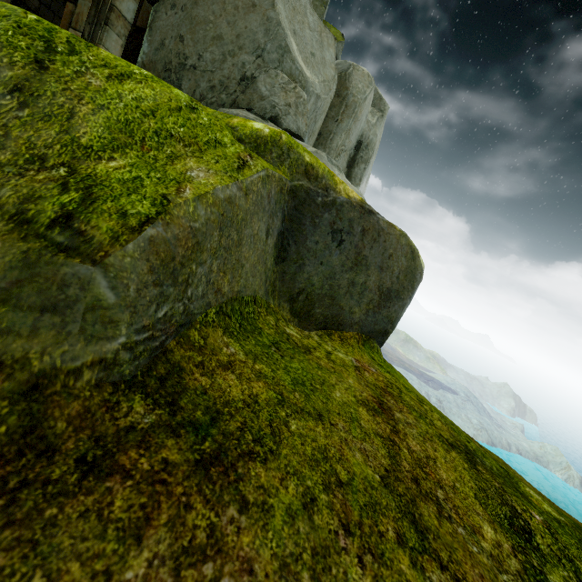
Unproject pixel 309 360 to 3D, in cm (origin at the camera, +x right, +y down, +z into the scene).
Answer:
(10, 38, 159)

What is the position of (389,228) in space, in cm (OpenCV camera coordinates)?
(88, -56, 261)

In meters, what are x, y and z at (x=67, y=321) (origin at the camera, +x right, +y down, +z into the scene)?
(-0.53, 0.07, 0.70)

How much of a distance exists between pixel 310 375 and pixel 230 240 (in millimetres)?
743

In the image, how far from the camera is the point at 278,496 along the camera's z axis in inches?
29.5

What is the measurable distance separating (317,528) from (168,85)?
5.73 feet

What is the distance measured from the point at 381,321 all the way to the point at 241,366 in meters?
1.81

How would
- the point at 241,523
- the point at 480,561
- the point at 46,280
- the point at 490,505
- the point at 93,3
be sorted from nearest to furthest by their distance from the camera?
1. the point at 241,523
2. the point at 46,280
3. the point at 480,561
4. the point at 490,505
5. the point at 93,3

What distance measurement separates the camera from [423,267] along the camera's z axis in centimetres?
298

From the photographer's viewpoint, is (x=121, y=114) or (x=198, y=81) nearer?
(x=121, y=114)

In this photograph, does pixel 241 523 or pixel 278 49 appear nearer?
pixel 241 523

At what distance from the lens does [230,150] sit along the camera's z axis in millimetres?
1430

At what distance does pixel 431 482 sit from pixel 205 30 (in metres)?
9.69

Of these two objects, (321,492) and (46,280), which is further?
(321,492)

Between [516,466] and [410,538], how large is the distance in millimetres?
68535

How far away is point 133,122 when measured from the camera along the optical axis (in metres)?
1.09

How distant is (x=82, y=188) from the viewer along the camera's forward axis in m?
0.84

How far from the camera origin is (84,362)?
70 cm

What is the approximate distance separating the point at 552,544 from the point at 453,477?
0.54 meters

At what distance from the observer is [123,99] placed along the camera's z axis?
1100 mm

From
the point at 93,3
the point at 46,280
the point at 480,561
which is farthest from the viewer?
the point at 93,3

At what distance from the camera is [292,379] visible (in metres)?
1.27

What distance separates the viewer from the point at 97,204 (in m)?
0.82
